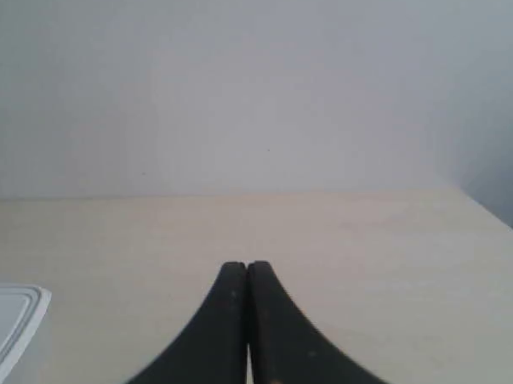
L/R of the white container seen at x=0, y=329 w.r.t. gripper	left
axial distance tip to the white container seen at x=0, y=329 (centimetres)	22.3
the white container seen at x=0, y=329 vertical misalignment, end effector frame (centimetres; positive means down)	20.1
